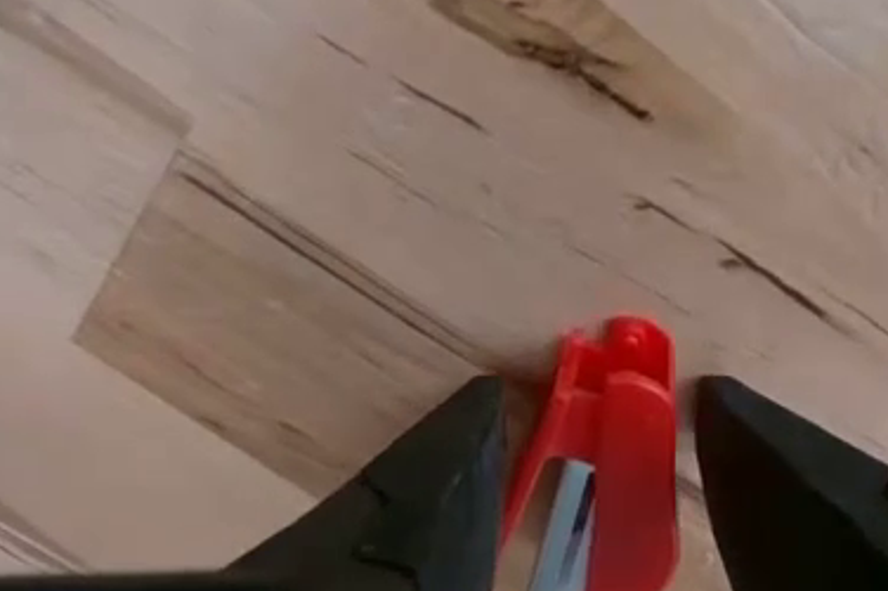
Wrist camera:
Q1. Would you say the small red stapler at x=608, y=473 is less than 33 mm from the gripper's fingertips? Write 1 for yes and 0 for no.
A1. 1

